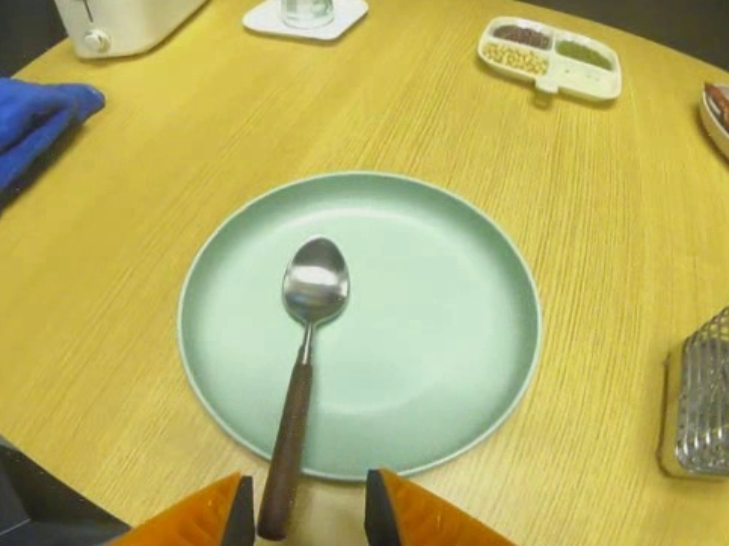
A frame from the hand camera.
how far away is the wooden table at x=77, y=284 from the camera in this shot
11.6 inches
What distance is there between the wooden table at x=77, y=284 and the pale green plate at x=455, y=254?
9.9 inches
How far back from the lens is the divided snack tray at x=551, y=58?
17.9 inches
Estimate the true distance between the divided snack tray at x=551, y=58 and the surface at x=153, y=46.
17.6 inches
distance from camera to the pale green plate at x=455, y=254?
12.0 inches
